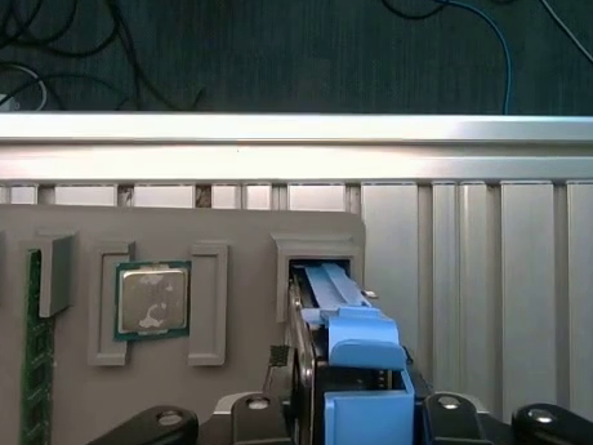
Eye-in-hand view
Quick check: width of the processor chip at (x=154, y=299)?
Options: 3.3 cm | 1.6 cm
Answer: 3.3 cm
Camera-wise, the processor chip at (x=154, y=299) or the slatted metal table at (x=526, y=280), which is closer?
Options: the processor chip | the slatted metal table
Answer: the processor chip
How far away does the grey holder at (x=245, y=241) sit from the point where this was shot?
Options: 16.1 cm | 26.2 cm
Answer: 26.2 cm
